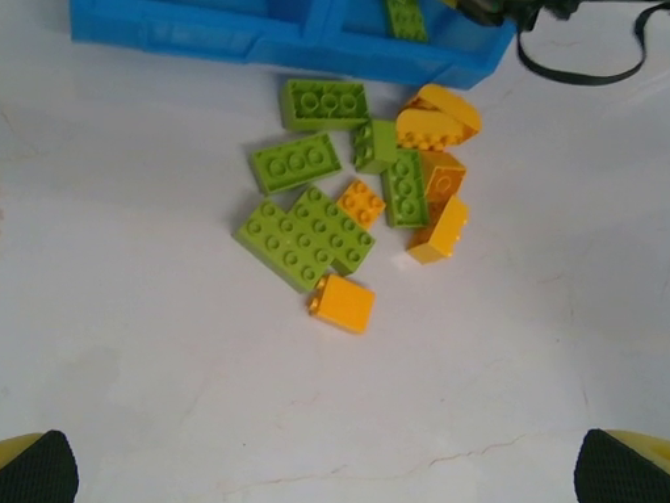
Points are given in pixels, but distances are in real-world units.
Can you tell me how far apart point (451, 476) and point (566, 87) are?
0.396 metres

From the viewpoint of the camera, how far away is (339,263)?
0.367 metres

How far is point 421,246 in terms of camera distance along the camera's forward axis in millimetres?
394

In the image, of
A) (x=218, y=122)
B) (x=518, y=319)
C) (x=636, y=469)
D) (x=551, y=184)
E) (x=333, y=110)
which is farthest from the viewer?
(x=551, y=184)

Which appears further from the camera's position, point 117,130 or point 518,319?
point 518,319

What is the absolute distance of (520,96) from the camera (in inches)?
19.82

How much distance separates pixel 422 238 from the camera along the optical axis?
399 millimetres

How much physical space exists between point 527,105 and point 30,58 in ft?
1.379

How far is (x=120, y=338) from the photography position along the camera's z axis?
31.0 centimetres

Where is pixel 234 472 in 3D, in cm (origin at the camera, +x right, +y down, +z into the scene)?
(-6.4, 14.1, 32.3)

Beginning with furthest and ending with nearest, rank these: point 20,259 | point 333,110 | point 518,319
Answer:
point 518,319, point 333,110, point 20,259

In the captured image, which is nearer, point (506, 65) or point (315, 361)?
point (315, 361)

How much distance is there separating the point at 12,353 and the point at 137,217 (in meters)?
0.108

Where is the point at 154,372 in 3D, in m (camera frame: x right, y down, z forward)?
(-0.112, 0.075, 0.315)

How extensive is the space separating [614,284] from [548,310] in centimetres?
9.4

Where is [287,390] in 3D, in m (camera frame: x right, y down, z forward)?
(-0.033, 0.095, 0.348)

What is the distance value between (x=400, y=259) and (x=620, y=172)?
294 mm

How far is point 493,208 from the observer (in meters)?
0.460

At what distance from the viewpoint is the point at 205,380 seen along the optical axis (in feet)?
1.074

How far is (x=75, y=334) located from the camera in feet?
0.985

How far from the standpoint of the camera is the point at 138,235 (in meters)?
0.327

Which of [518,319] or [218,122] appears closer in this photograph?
[218,122]

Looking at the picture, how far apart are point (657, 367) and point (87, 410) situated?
0.510m
